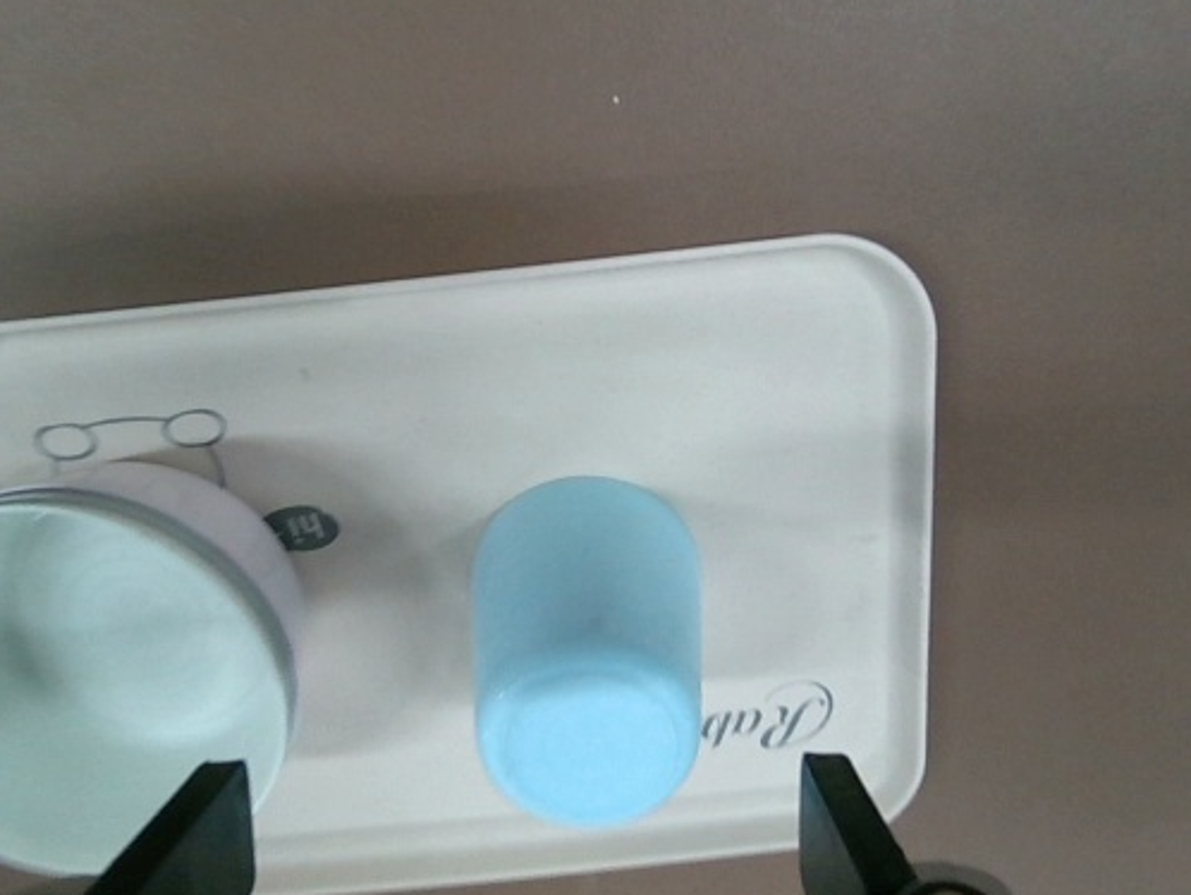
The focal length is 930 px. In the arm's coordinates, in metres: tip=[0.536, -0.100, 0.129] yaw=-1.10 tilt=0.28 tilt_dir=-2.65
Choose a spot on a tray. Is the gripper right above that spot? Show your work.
Tray: pixel (749, 379)
Spot straight below the gripper: (551, 467)
Gap right in the image ≈ 0.062 m
Gap up in the image ≈ 0.027 m
Image right, in the arm's axes = (cos(yaw), sin(yaw)) = (cos(-1.10), sin(-1.10)) = (0.454, -0.891)
Image up, in the arm's axes = (-sin(yaw), cos(yaw)) = (0.891, 0.454)
Move = gap right * image right + gap up * image up = 0.062 * (0.454, -0.891) + 0.027 * (0.891, 0.454) = (0.052, -0.043) m
Goal = tip + move = (0.536, -0.100) + (0.052, -0.043) = (0.588, -0.143) m
Length of the move = sqrt(0.052^2 + (-0.043)^2) = 0.067 m
Lined up (within 0.02 m)? 0.067 >= 0.02, so no
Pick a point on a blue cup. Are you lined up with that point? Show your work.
Blue cup: pixel (589, 611)
Spot straight below the gripper: (551, 467)
Gap right in the image ≈ 0.011 m
Gap up in the image ≈ -0.009 m
Image right, in the arm's axes = (cos(yaw), sin(yaw)) = (cos(-1.10), sin(-1.10)) = (0.454, -0.891)
Image up, in the arm's axes = (-sin(yaw), cos(yaw)) = (0.891, 0.454)
Move = gap right * image right + gap up * image up = 0.011 * (0.454, -0.891) + (-0.009) * (0.891, 0.454) = (-0.003, -0.014) m
Goal = tip + move = (0.536, -0.100) + (-0.003, -0.014) = (0.533, -0.114) m
Length of the move = sqrt((-0.003)^2 + (-0.014)^2) = 0.014 m
Lined up (within 0.02 m)? 0.014 < 0.02, so yes
